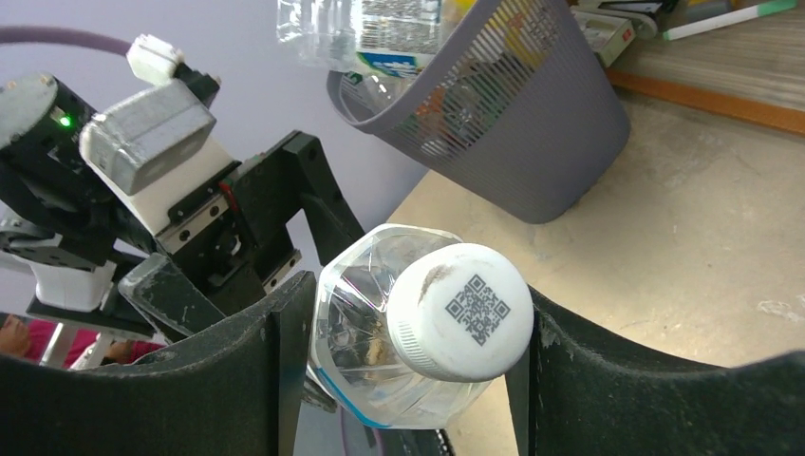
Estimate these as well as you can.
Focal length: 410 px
Question: Does the white cap seen at 459,311 span more than 2 inches in width?
Answer: Nope

Question: How do I get the bottle seen at 423,318 to the location of the white cap seen at 459,311? Answer in camera directions: left/right, up/down, forward/back. Give it in inches. Use signs: + is left and down and forward.
Answer: [-0.3, 0.0, 0.1]

